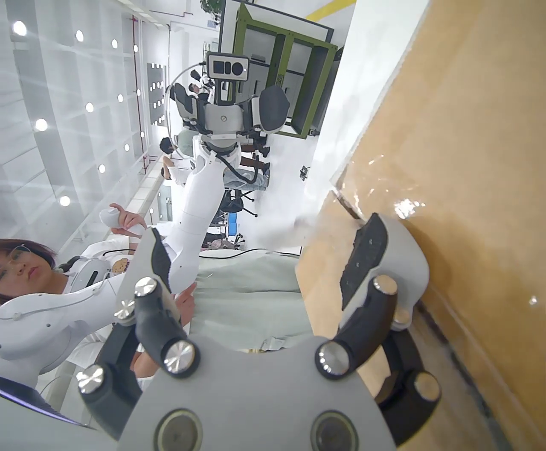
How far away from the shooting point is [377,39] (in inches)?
12.20

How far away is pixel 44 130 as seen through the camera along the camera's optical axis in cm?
346.8

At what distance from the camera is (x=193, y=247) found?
1.488 ft

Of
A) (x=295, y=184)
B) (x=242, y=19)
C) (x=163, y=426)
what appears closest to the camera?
(x=163, y=426)

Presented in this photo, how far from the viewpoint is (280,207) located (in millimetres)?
2570

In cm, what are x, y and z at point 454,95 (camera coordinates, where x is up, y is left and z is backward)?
(5.0, -7.9, -7.7)

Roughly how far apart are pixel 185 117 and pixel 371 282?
27.8cm

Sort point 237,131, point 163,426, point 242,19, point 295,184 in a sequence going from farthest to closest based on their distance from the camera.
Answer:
point 295,184 > point 242,19 > point 237,131 > point 163,426

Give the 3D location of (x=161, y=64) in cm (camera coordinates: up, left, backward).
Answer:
(409.8, 281.5, -529.9)

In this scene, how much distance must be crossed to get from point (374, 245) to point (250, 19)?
5.087 feet

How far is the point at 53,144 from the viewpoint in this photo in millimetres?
3683

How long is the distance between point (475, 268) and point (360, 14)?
488 millimetres

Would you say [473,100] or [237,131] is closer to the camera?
[473,100]

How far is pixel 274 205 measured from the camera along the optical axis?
108.63 inches

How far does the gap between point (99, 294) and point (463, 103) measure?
52.7cm

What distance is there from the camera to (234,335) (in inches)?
23.83

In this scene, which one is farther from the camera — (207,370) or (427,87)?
(427,87)

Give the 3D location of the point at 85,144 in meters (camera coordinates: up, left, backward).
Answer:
(1.596, 4.024, -4.376)

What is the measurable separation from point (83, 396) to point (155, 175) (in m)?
7.252

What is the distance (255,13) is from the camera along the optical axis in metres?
1.161

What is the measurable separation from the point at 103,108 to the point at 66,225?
2879mm

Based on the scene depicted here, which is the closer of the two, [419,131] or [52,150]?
[419,131]

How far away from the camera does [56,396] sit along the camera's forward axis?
2261 mm
